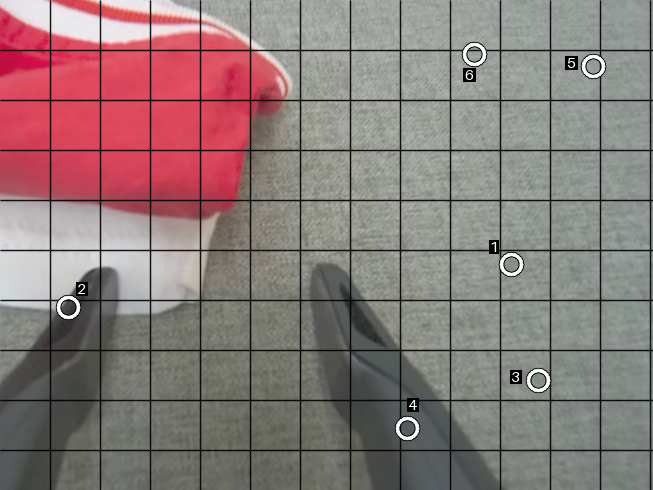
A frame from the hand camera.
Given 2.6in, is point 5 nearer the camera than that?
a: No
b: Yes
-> a
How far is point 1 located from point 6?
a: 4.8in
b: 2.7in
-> b
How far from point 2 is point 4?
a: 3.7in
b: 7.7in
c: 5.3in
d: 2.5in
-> d
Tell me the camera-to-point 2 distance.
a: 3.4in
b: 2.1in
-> a
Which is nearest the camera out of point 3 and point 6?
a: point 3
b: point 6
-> a
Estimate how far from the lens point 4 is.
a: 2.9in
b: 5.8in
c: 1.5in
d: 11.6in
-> a
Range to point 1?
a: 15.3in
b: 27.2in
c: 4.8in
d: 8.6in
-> c
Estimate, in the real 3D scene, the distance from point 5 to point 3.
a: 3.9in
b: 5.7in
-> a
